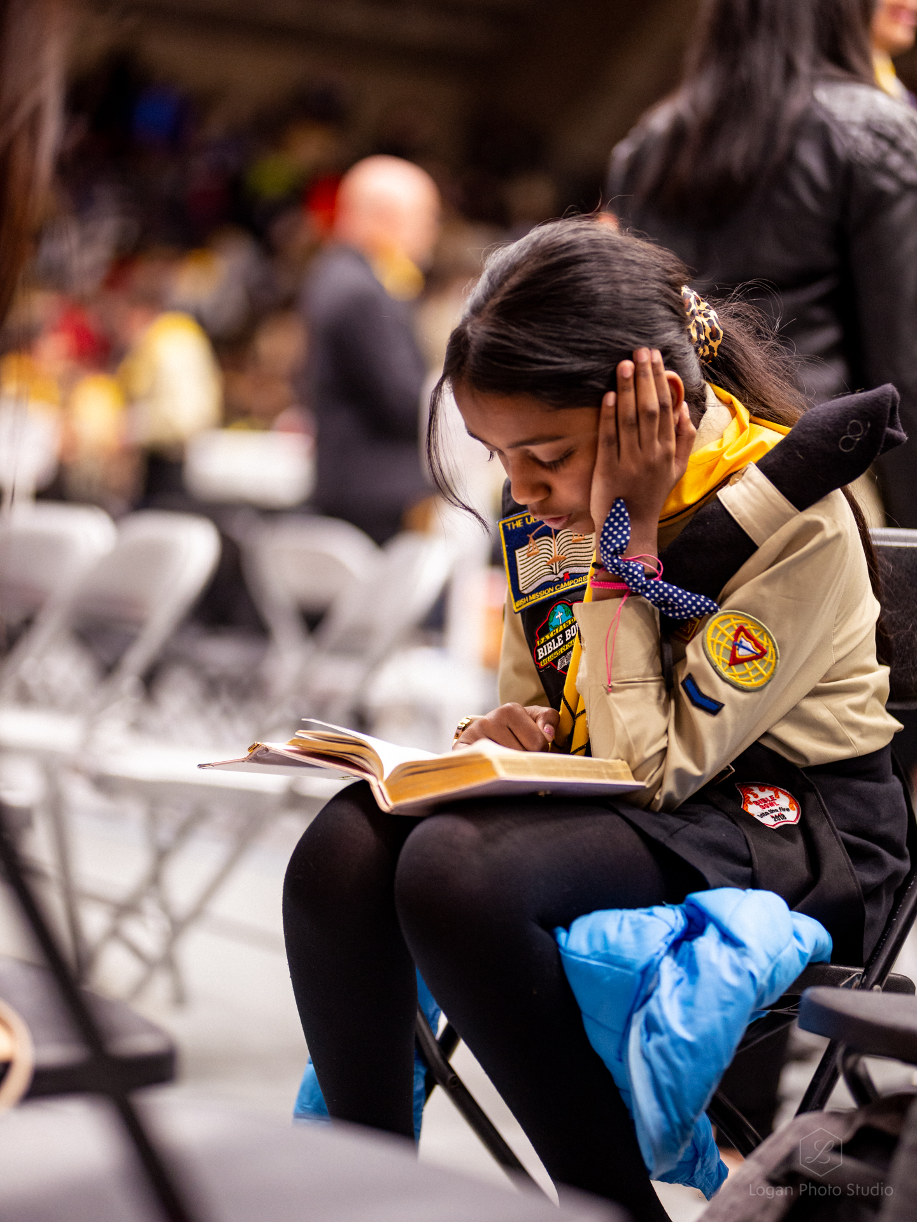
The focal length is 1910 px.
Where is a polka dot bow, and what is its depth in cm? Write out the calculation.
Location: (639, 576)
Edges: (602, 528), (693, 618)
Span in the image = √((693 - 602)² + (618 - 528)²) = 128 px
True span ≈ 8.6 cm
Distance from the camera = focal length · true span / span in the image = 1910 · 8.6 / 128 = 128.3 cm
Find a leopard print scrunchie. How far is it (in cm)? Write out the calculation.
Location: (702, 325)
Edges: (686, 285), (712, 359)
Span in the image = √((712 - 686)² + (359 - 285)²) = 78 px
True span ≈ 5.6 cm
Distance from the camera = focal length · true span / span in the image = 1910 · 5.6 / 78 = 137.1 cm
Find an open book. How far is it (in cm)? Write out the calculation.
Location: (435, 771)
Edges: (204, 764), (641, 786)
Span in the image = √((641 - 204)² + (786 - 764)²) = 438 px
True span ≈ 27.9 cm
Distance from the camera = focal length · true span / span in the image = 1910 · 27.9 / 438 = 121.7 cm
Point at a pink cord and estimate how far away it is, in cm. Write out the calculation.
Location: (620, 609)
Edges: (605, 689), (642, 554)
Span in the image = √((642 - 605)² + (689 - 554)²) = 140 px
True span ≈ 9.5 cm
Distance from the camera = focal length · true span / span in the image = 1910 · 9.5 / 140 = 129.6 cm
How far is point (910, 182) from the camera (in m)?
1.60
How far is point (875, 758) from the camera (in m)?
1.33
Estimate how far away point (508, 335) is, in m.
1.30
